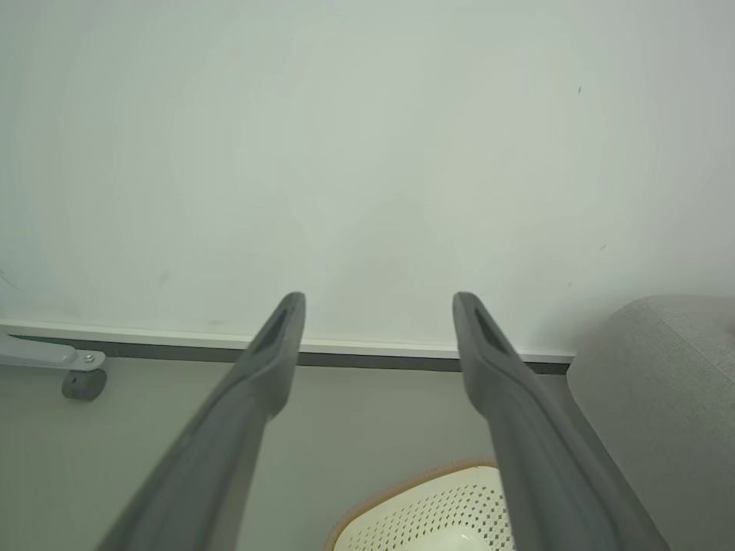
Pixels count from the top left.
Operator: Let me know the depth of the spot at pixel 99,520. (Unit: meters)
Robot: about 0.476 meters
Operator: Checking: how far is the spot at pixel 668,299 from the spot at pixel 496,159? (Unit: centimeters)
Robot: about 37.3 centimeters
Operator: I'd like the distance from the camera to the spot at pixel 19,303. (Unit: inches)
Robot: about 24.8 inches
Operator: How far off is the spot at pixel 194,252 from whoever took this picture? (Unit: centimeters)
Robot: about 61.9 centimeters
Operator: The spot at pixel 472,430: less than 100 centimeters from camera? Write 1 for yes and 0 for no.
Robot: 1
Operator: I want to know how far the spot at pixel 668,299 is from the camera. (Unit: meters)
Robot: about 0.598 meters
